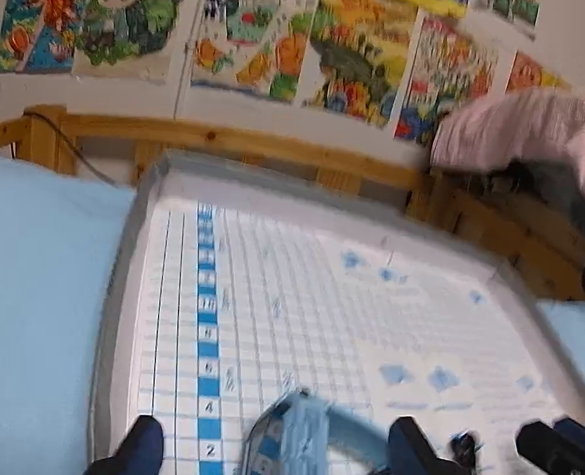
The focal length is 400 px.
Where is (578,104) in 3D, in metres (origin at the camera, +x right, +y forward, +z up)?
(0.478, 0.517, 0.257)

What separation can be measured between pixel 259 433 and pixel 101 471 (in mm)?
76

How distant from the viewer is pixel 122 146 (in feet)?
3.04

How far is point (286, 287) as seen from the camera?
236mm

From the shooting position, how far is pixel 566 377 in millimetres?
273

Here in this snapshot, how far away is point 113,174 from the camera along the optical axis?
0.95 meters

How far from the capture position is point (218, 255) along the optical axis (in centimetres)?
23.7

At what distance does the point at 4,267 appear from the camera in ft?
0.49

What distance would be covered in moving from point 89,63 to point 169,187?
2.756ft

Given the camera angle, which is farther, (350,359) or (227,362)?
(350,359)

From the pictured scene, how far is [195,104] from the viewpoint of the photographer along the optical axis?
942mm

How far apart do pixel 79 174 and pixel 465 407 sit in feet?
3.29

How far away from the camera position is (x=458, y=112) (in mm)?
915

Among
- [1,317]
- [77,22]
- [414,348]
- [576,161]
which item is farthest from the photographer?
[77,22]

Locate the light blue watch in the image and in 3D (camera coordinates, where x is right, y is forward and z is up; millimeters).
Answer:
(289,471), at (0, 111, -74)

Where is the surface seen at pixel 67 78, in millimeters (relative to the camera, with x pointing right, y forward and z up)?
(-563, 853, 445)

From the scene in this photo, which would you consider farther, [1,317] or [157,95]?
[157,95]

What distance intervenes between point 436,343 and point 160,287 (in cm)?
18.7

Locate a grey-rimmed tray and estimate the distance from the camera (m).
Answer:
(103, 362), 0.128 m

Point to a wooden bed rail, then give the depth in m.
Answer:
[283, 144], 0.975 m
